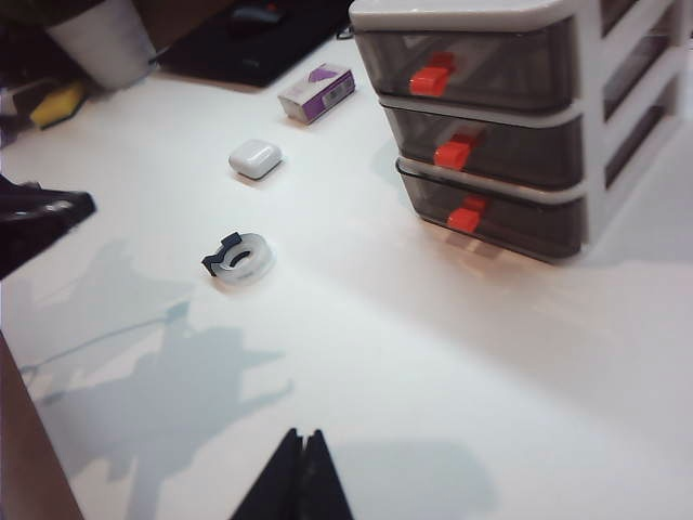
What depth would a depth sensor at the camera report for the point at (439, 112) in millimetres? Reply in plain English.
Answer: The camera depth at the point at (439, 112) is 284 mm.
How far back from the lens is the point at (329, 140) in millimetres? Reply in plain English.
Answer: The camera is separated from the point at (329, 140) by 517 mm.
Distance of the point at (329, 140) relative to the point at (283, 163) in millimetres? Reply in plain English.
Answer: The real-world distance between the point at (283, 163) and the point at (329, 140) is approximately 54 mm.
Length of the straight line joining the point at (439, 112) and the point at (556, 243) in millimetres? Reply in plain English.
Answer: The real-world distance between the point at (439, 112) and the point at (556, 243) is approximately 104 mm.
Depth comparison between the point at (556, 243) and the point at (283, 163): which is farther? Reply in plain English.
Answer: Of the point at (556, 243) and the point at (283, 163), the more remote from the camera is the point at (283, 163).
Using depth, how far is the point at (354, 494) from the point at (468, 340) in millimetres? Reply in plain English.
Answer: A straight line from the point at (354, 494) to the point at (468, 340) would be 106 mm long.
Does the point at (354, 494) or the point at (291, 365) sit farther from the camera? Reply in plain English.
Answer: Comparing how far the point at (354, 494) and the point at (291, 365) are from the camera, the farther is the point at (291, 365).
